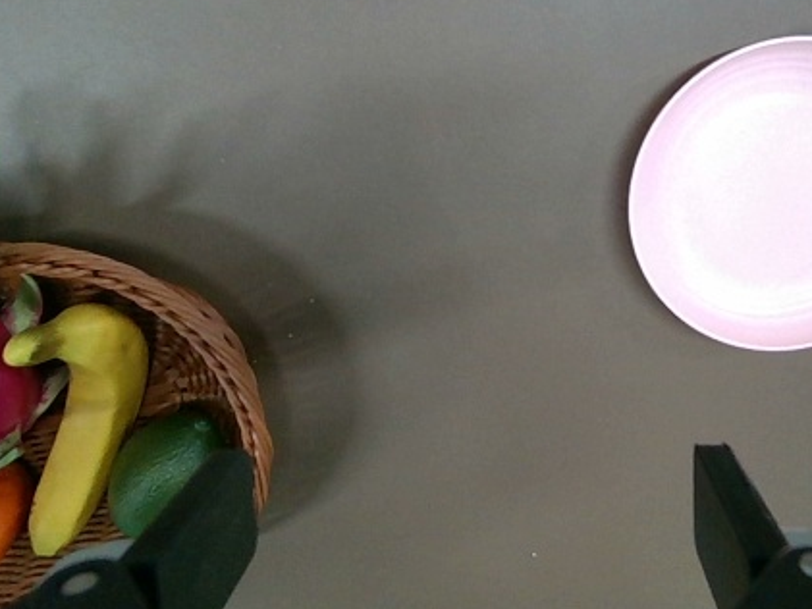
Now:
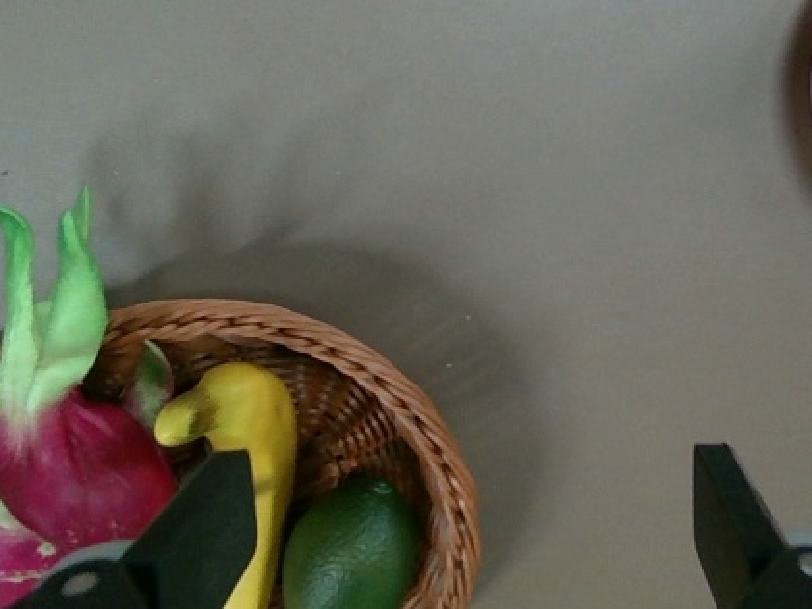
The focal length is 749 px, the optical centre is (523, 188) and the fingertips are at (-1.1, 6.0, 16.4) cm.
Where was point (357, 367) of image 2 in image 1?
[190, 331]
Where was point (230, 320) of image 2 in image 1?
[94, 272]
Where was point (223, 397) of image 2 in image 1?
[70, 333]
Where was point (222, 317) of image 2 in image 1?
[89, 267]
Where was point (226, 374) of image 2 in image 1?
[80, 315]
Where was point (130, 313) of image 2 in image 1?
[14, 249]
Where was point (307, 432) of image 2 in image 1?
[159, 365]
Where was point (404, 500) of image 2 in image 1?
[219, 438]
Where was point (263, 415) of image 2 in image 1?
[108, 350]
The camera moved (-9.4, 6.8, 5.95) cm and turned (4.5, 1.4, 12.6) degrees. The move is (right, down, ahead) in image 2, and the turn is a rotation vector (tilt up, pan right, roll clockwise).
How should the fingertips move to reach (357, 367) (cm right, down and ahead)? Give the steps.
Same point in image 1: (190, 331)
Lens distortion: small
Corrected for the turn = (190, 331) rotated by (-4.5, -1.4, -12.6) degrees = (208, 469)
Shift in x = 208 - 357 = -149 px
Pixels from centre = 208 - 523 = -315 px
Depth = (focal length * move right - pixels from centre * move ahead) / shift = (749 * (-9.4) - (-315) * 5.95) / (-149) = (-7040.6 - (-1874.25)) / (-149) = -5166.35 / (-149) = 34.7 cm
Right of the camera = (x - centre x) * depth / focal length = (357 - 523) * 34.7 / 749 = -7.7 cm
Down from the camera = (y - centre y) * depth / focal length = (367 - 188) * 34.7 / 749 = 8.3 cm
From the fingertips = (right, down, depth) - fingertips = (-7.7, 8.3, 34.7) - (-1.1, 6.0, 16.4) = (-6.6, 2.3, 18.3) cm
Between the fingers? no
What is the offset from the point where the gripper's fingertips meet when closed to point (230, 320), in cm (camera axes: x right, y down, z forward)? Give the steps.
Same point in image 1: (94, 272)
Lens distortion: small
Corrected for the turn = (94, 272) rotated by (-4.5, -1.4, -12.6) degrees = (98, 430)
Shift in x = 98 - 230 = -132 px
Pixels from centre = 98 - 523 = -425 px
Depth = (focal length * move right - pixels from centre * move ahead) / shift = (749 * (-9.4) - (-425) * 5.95) / (-132) = (-7040.6 - (-2528.75)) / (-132) = -4511.85 / (-132) = 34.2 cm
Right of the camera = (x - centre x) * depth / focal length = (230 - 523) * 34.2 / 749 = -13.4 cm
Down from the camera = (y - centre y) * depth / focal length = (320 - 188) * 34.2 / 749 = 6.0 cm
From the fingertips = (right, down, depth) - fingertips = (-13.4, 6.0, 34.2) - (-1.1, 6.0, 16.4) = (-12.3, 0.0, 17.8) cm
Between the fingers? no
